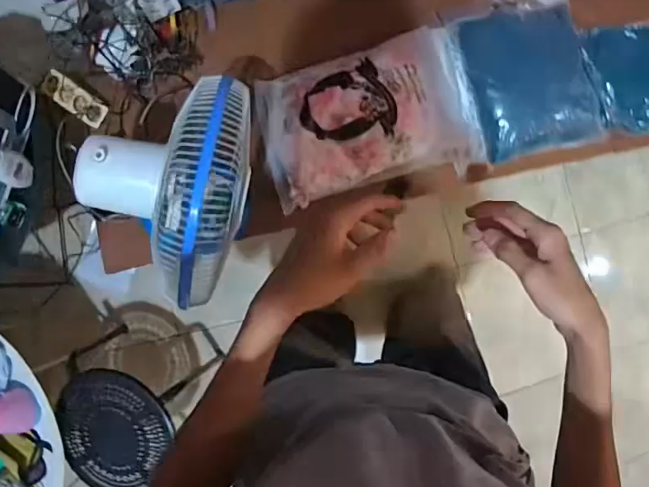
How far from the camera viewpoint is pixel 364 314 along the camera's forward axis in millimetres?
1808

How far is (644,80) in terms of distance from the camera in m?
0.968

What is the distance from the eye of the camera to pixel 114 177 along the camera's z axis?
2.129ft

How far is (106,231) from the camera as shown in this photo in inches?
40.87

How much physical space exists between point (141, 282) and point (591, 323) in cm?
121.1

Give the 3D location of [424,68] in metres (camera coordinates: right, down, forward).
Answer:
(0.193, -0.351, 0.958)

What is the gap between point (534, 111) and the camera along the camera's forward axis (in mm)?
937

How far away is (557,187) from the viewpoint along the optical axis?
4.502ft

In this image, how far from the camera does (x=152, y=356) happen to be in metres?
1.394

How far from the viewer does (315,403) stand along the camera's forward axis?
0.431 m

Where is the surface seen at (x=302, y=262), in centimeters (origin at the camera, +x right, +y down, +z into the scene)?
(-1.8, 1.5, 41.2)

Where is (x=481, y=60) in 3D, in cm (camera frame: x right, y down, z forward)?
(31.1, -37.6, 95.2)

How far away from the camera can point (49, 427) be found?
0.855 metres
